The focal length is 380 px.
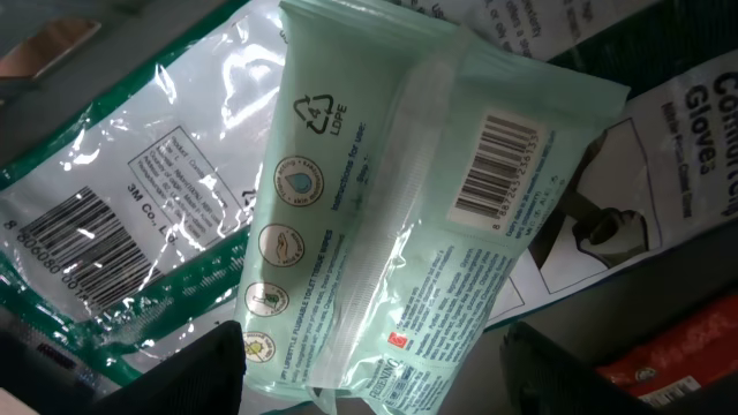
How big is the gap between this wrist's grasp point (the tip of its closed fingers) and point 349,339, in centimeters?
2.3

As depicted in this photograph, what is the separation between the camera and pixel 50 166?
115 millimetres

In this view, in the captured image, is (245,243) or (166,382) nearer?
(166,382)

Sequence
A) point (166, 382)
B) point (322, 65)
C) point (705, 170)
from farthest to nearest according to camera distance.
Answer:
1. point (705, 170)
2. point (322, 65)
3. point (166, 382)

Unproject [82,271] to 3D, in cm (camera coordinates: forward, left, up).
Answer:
(12.9, 10.1, -2.2)

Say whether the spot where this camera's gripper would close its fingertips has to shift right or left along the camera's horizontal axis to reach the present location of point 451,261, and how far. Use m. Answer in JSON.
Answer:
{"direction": "right", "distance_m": 0.023}

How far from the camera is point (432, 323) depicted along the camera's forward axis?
11.2cm

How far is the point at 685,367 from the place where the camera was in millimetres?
146

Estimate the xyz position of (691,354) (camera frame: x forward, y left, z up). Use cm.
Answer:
(14.4, -12.4, -5.7)

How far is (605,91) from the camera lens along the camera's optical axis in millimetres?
94

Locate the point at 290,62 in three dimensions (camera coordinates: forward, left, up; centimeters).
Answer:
(8.8, 1.9, 3.4)

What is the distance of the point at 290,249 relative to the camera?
103 millimetres

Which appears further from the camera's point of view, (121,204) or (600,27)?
(121,204)

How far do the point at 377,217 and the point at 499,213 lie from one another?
32mm

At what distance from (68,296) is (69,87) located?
0.078 m

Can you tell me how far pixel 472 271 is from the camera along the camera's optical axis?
4.09 inches

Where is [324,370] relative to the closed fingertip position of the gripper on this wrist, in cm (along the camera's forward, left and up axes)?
(2.7, 1.5, -2.0)

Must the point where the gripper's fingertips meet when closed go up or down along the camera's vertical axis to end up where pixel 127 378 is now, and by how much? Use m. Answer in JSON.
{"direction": "down", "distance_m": 0.038}

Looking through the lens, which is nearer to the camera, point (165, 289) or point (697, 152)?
point (697, 152)

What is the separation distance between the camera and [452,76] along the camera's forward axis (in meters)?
0.088

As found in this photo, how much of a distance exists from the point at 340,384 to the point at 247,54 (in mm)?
106

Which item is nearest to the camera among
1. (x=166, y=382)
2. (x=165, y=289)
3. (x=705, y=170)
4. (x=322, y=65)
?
(x=166, y=382)

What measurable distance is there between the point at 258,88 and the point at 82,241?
0.083 meters

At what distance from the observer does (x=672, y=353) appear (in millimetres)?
145

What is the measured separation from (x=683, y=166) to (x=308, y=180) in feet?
0.347

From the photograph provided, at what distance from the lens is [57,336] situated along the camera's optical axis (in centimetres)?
14.4

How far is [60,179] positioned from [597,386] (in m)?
0.151
